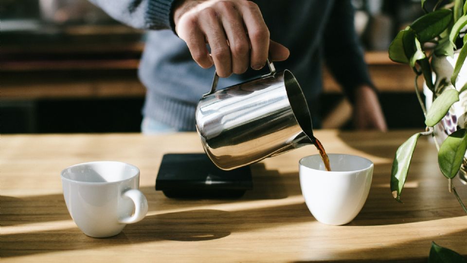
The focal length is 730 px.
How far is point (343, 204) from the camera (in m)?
0.748
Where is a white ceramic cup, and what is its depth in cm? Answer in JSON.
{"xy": [103, 196], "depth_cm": 71.4}
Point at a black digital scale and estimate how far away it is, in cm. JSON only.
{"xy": [200, 178], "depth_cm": 83.3}
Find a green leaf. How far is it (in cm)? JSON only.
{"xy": [402, 165], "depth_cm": 75.8}
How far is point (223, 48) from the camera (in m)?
0.759
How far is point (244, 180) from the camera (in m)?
0.826
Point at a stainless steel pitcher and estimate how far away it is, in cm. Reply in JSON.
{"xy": [254, 120], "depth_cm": 75.5}
